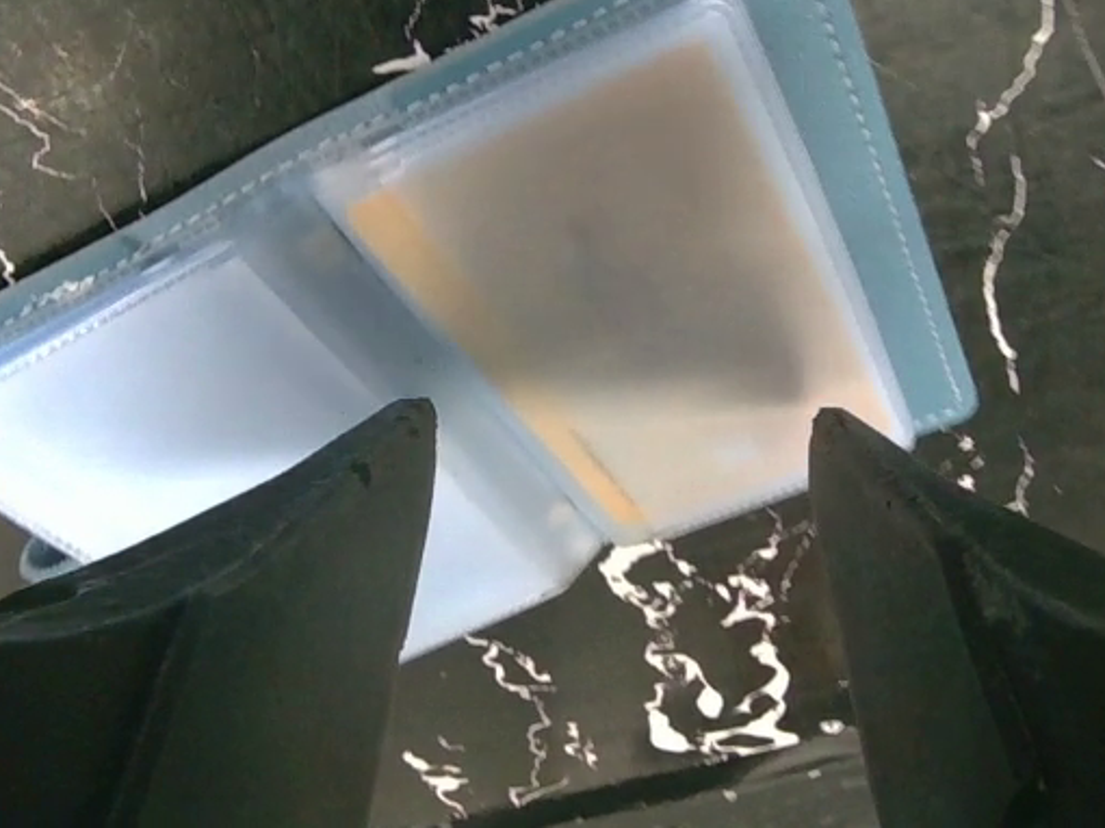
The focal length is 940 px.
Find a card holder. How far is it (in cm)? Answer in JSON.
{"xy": [581, 241], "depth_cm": 13.6}
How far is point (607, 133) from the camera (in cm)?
12.6
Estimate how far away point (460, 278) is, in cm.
13.7
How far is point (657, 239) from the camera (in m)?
0.14
